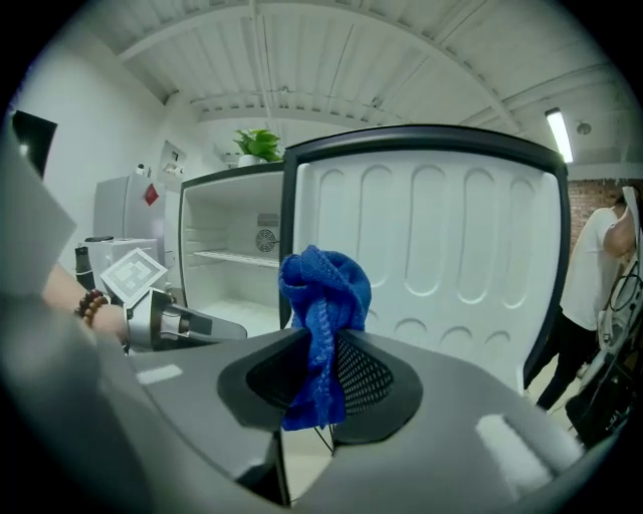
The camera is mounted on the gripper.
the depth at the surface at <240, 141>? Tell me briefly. Looks like 38.7 cm.
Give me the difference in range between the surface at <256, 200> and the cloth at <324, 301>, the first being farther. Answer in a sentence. I'd say 40.3 cm.
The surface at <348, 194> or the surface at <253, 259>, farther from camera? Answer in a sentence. The surface at <253, 259> is further.
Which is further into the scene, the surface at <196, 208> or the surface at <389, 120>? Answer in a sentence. I think the surface at <389, 120>.
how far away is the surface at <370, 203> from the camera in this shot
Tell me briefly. Somewhere near 17.6 cm.
